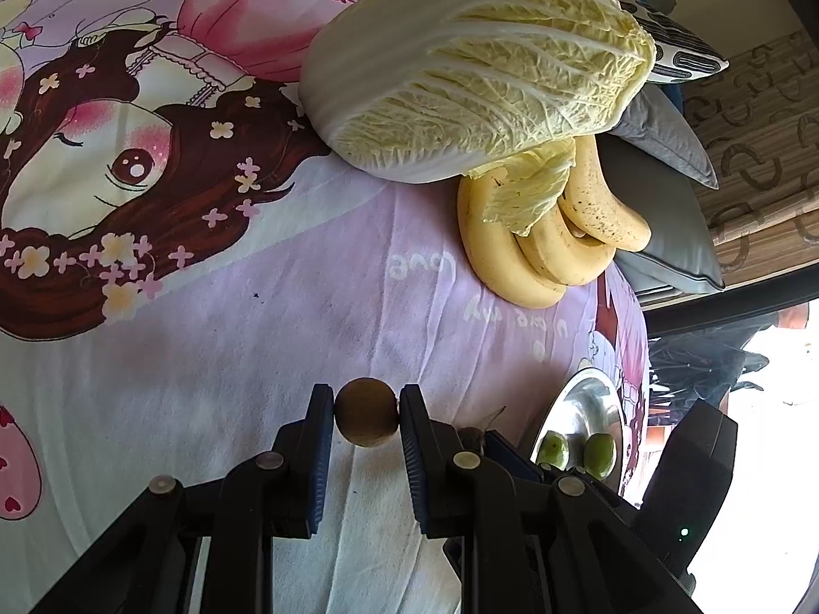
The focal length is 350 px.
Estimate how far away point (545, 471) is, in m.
0.17
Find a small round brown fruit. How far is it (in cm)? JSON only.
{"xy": [367, 420], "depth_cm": 11.9}
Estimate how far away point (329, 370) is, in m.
0.17
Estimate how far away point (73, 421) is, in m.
0.10
